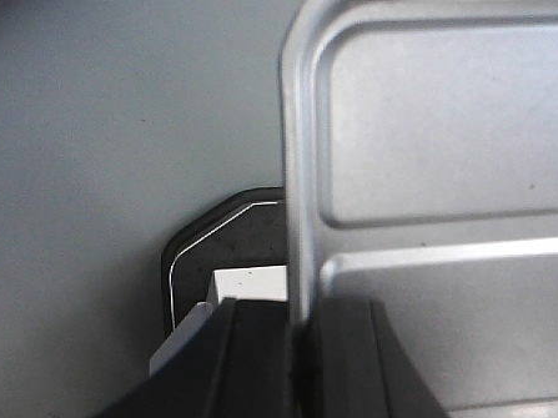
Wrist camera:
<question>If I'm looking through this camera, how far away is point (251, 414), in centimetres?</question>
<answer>approximately 8.1 cm</answer>
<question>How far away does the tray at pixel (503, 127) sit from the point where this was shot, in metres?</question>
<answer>approximately 0.129 m</answer>
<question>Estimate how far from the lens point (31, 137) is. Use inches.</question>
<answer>approximately 35.7 in</answer>
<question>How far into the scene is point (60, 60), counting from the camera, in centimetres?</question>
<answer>approximately 88.9 cm</answer>
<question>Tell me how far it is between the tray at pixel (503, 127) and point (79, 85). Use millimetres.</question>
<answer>approximately 840 mm</answer>
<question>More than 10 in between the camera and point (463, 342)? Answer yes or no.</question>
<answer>no</answer>
